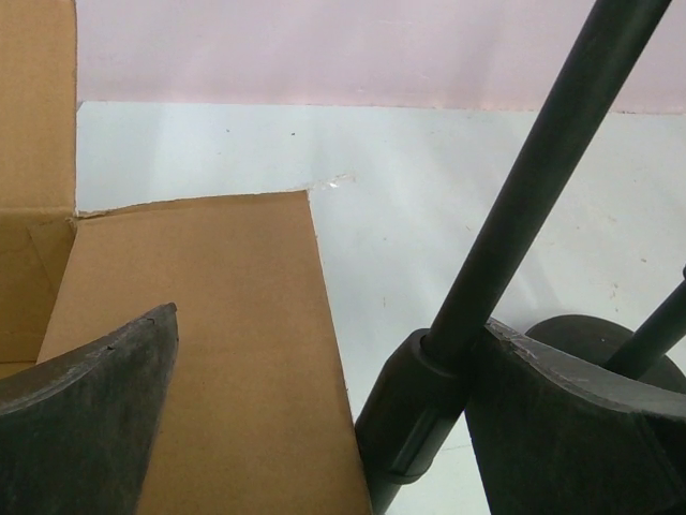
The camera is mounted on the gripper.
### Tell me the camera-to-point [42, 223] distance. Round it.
about 0.18 m

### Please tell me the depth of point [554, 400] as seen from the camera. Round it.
about 0.09 m

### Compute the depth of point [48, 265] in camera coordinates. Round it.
about 0.20 m

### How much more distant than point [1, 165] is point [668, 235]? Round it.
about 0.24 m

